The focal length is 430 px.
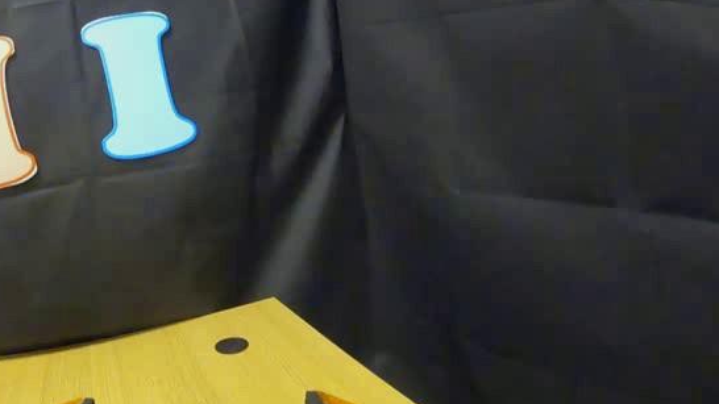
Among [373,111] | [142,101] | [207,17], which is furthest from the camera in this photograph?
[373,111]

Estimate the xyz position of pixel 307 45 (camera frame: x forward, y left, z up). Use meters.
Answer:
(0.929, 0.096, 0.411)

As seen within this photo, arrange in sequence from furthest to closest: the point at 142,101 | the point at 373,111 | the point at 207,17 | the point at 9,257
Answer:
the point at 373,111, the point at 207,17, the point at 142,101, the point at 9,257

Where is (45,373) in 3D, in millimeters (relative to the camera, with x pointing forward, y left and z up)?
(474, 462, -312)

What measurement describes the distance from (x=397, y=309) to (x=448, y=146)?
41.9cm

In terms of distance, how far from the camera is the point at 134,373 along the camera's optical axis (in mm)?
511

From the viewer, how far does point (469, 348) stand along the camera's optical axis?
78.6 centimetres

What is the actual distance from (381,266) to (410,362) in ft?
0.852

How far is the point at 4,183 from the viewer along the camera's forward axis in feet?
1.637

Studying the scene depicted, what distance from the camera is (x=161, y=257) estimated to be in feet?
2.198

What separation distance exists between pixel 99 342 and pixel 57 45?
0.633 metres

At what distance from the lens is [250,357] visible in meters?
0.575

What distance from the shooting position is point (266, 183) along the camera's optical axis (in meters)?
0.823

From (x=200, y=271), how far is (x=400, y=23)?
71.3cm

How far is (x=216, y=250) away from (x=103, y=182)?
9.96 inches

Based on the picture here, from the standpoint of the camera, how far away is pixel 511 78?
2.262 ft

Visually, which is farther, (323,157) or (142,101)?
(323,157)

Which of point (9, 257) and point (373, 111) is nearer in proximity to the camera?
point (9, 257)

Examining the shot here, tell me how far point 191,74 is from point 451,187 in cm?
55.0

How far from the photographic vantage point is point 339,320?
37.22 inches

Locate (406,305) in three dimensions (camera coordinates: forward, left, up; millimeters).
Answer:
(922, -115, -253)

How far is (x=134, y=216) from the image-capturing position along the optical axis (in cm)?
63.6

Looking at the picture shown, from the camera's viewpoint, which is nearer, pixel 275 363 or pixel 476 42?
pixel 275 363
